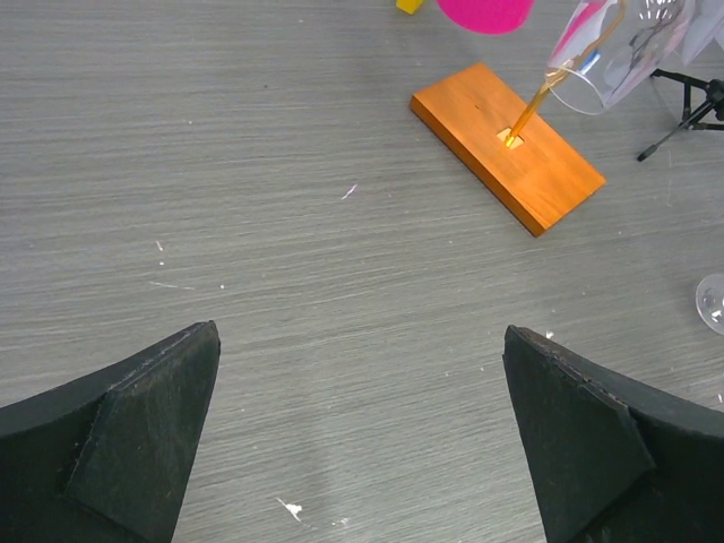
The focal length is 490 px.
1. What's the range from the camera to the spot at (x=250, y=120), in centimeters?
about 51.3 centimeters
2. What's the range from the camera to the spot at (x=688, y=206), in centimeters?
about 58.8 centimeters
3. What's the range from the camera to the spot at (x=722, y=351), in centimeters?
about 50.1 centimeters
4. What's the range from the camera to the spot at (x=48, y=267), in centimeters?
about 40.3 centimeters
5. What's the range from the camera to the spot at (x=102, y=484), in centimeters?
about 8.5 centimeters
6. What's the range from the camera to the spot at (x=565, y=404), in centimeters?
about 10.2 centimeters
